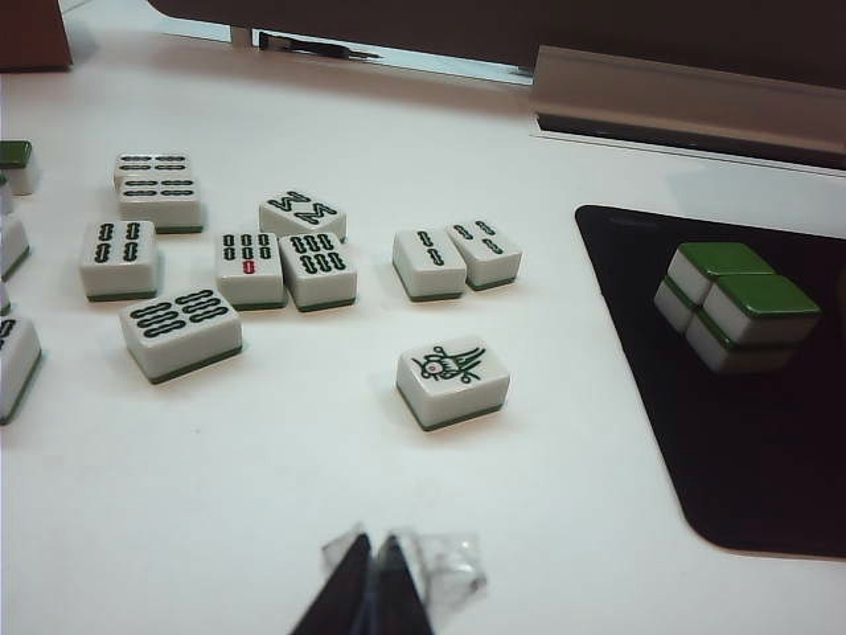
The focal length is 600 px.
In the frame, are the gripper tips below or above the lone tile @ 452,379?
The gripper tips appear below the lone tile @ 452,379 in the frame.
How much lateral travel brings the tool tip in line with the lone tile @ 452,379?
To line the gripper up with the lone tile @ 452,379, it needs to move 0.016 m right.
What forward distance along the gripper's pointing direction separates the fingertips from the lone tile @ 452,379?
Along the gripper's pointing direction, the lone tile @ 452,379 lies ahead of the fingertips by 0.155 m.
